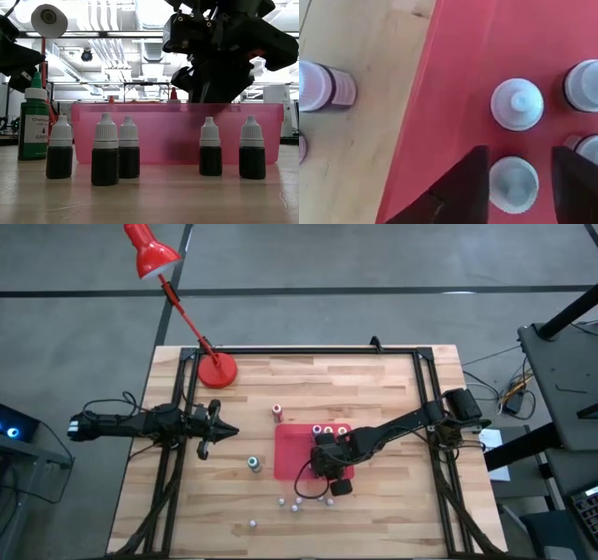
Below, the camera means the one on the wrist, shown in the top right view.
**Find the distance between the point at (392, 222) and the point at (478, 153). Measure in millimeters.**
About 39 mm.

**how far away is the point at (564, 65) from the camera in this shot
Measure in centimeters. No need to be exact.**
About 15 cm.

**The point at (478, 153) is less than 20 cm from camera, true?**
Yep.

